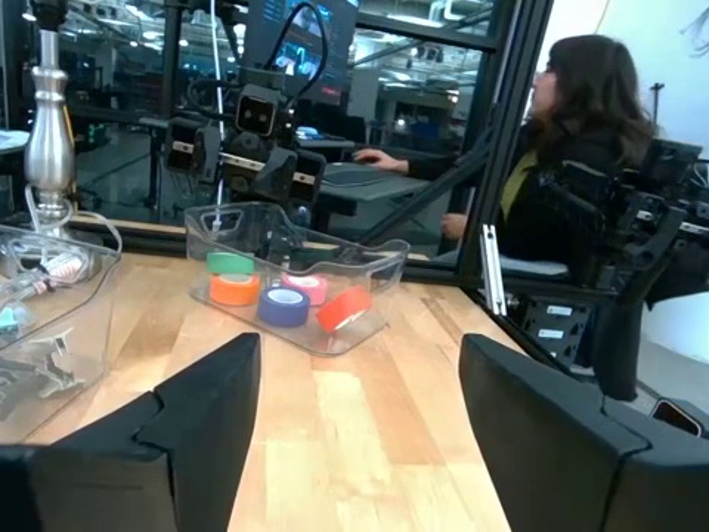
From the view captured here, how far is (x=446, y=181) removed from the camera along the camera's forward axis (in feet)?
2.504

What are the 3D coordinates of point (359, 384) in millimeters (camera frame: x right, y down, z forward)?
(4, 117, 472)

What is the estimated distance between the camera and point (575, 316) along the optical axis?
0.876 metres

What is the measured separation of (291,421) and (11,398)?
21.7cm

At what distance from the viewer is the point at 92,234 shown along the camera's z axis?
2.150 ft

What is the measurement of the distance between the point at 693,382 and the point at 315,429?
3042 mm

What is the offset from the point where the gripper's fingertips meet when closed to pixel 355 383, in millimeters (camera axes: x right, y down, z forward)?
(-1, 96, 363)

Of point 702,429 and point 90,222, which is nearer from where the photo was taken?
point 702,429

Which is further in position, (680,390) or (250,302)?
(680,390)

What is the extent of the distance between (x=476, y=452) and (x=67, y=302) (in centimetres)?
45.5

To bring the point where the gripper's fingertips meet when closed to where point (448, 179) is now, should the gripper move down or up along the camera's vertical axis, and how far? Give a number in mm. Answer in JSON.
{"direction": "up", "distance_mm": 155}

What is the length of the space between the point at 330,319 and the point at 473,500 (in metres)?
0.237

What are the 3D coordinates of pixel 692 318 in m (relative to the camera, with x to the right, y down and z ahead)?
(2.051, 0.321, 3.072)

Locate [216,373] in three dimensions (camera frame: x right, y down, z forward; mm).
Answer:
(-24, 18, 80)

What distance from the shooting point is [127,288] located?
58.1cm

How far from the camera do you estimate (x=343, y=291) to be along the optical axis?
54.7cm

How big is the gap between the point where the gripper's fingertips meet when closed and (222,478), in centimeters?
4.3

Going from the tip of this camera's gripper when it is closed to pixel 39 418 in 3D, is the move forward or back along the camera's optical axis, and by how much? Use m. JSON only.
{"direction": "forward", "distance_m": 0.225}

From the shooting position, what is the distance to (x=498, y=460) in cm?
9.0

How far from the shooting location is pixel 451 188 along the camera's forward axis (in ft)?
2.516

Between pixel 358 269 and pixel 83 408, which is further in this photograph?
pixel 358 269

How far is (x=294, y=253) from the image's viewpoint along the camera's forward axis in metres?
0.744

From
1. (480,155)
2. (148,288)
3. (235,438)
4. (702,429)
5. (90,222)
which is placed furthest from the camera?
(480,155)

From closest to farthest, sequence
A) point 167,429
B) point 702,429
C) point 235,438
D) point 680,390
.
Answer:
point 167,429, point 235,438, point 702,429, point 680,390

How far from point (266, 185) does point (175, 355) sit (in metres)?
0.220

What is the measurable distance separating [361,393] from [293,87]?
15.81 inches

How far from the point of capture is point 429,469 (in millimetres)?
373
